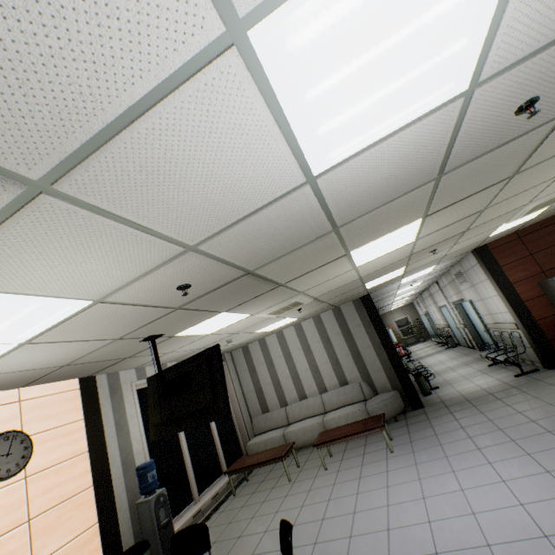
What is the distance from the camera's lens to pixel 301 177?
1756mm

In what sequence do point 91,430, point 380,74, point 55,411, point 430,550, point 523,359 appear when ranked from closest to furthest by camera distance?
1. point 380,74
2. point 430,550
3. point 55,411
4. point 91,430
5. point 523,359

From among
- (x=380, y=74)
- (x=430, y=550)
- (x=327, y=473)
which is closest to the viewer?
(x=380, y=74)

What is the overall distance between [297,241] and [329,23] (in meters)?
1.80

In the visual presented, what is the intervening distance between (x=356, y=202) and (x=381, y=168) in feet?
1.30

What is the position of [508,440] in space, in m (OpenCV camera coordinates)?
(3.62, 2.55, 4.35)

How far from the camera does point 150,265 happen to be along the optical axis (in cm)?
211

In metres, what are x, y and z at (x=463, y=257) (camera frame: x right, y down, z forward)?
(5.71, -0.60, 8.52)

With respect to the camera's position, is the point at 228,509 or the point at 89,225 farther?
the point at 228,509

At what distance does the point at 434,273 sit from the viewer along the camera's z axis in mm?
9664

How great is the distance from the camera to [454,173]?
2541mm

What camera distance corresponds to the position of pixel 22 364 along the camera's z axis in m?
3.13

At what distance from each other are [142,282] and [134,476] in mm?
4647

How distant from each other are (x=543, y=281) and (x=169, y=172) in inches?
338

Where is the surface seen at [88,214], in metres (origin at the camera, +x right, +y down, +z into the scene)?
(-0.96, -0.32, 1.41)

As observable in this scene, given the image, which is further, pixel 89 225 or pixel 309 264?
pixel 309 264

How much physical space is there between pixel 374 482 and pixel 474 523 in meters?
1.82

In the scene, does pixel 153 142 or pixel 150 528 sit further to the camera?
pixel 150 528

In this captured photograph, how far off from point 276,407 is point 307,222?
7.79m

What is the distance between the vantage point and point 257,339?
8914 millimetres

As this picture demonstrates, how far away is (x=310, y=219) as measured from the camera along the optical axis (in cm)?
236

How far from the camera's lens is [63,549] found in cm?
374

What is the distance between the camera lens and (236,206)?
1.80 metres
